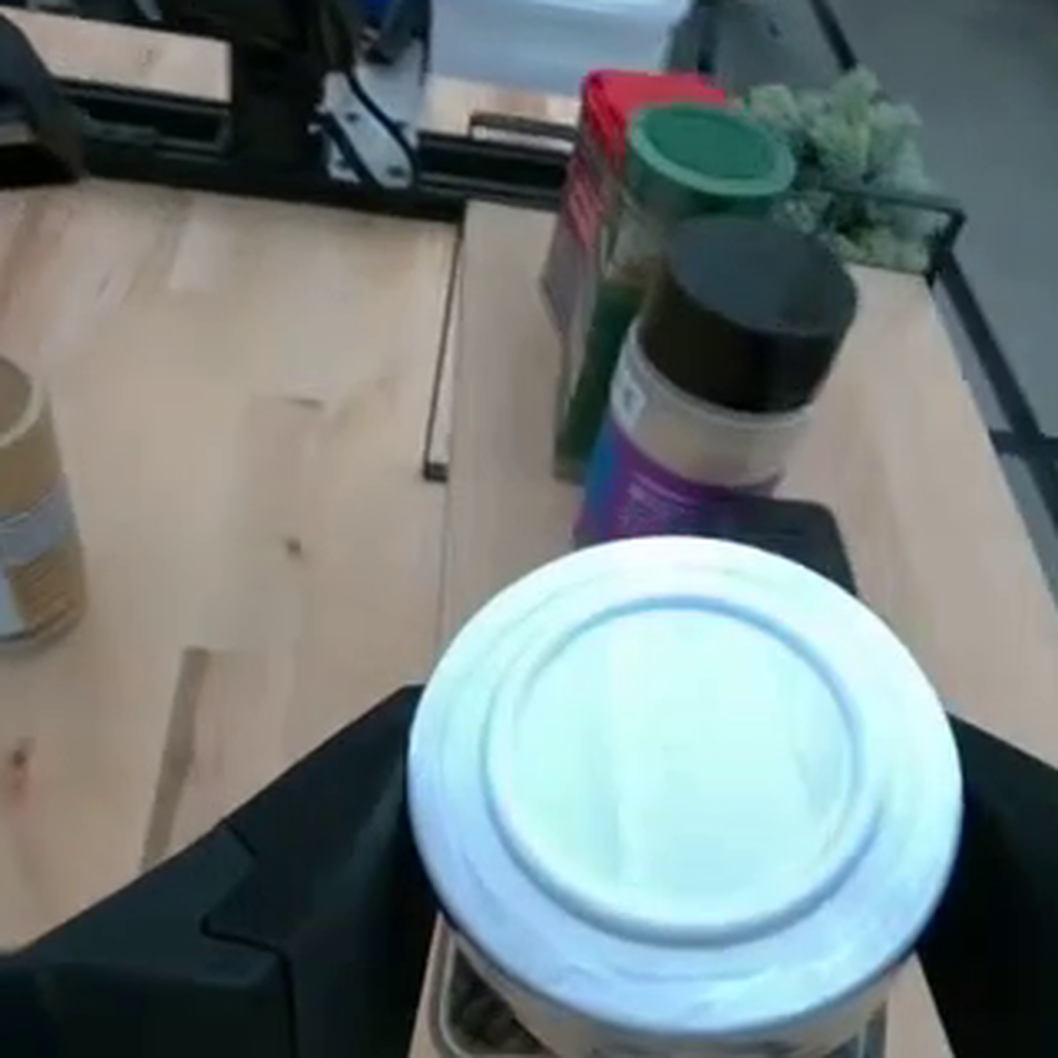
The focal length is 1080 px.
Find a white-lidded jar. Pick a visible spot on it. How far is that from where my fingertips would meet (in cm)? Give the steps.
Where the fingertips would meet: pixel (673, 740), depth: about 10.9 cm
White-lidded jar: pixel (686, 795), depth: about 8.2 cm
Forward = object depth - fingertip depth = 8.2 - 10.9 = -2.7 cm
Right of the fingertips: about -0.2 cm
Down from the fingertips: about 0.0 cm
Distance = sqrt(forward^2 + right^2 + down^2) = sqrt((-2.7)^2 + (-0.2)^2 + 0.0^2) = 2.7 cm
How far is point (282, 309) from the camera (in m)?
0.588
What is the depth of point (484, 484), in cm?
32.8
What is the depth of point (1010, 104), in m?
3.118
